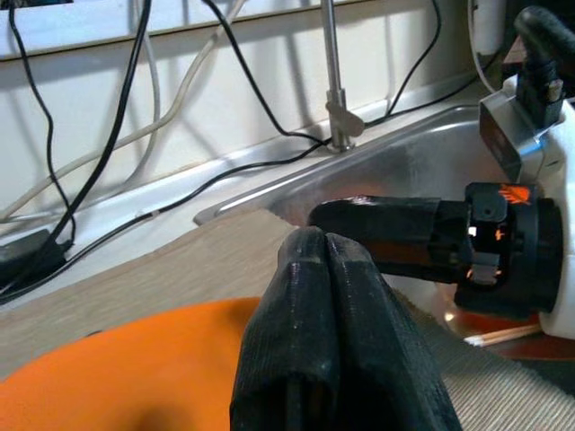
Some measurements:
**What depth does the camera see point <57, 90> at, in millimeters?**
387

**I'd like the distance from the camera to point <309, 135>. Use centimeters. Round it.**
56

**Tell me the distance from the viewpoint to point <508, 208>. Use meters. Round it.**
0.15

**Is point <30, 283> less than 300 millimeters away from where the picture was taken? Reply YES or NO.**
NO.

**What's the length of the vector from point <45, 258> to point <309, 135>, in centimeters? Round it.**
38

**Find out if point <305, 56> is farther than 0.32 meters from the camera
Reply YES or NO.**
YES.

